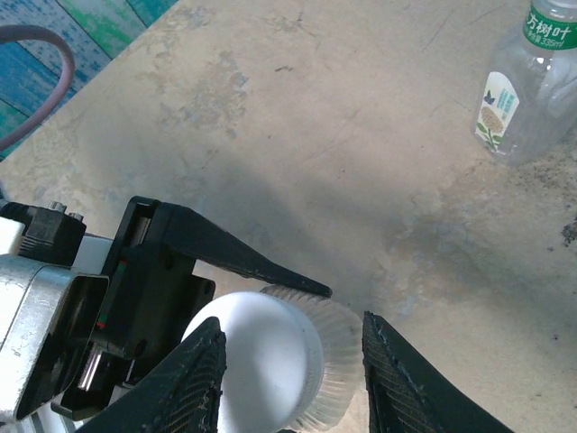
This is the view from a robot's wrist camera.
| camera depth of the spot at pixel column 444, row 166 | 317 millimeters |
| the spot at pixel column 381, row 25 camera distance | 401 millimeters |
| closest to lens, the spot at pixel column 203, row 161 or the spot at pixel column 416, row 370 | The spot at pixel column 416, row 370 |
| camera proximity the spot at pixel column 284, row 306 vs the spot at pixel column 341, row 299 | The spot at pixel column 284, row 306 |
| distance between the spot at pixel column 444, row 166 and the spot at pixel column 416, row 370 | 288 millimeters |
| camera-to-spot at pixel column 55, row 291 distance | 98 millimeters |
